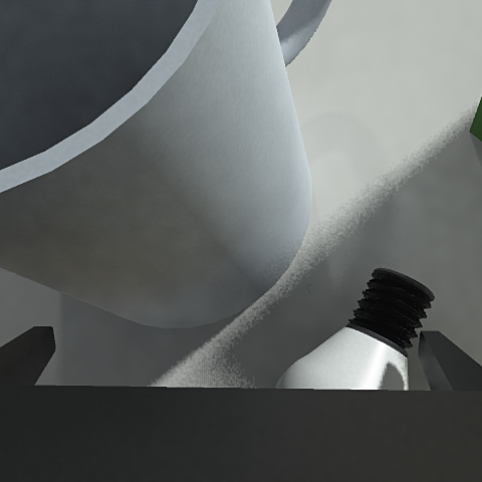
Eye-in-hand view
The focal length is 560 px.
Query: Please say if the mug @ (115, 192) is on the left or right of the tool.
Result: left
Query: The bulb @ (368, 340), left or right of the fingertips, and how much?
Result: 1.2 in to the right
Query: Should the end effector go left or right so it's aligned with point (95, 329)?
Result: left
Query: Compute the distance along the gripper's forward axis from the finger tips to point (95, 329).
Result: 1.5 in
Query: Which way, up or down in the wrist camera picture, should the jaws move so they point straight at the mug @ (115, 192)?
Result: up
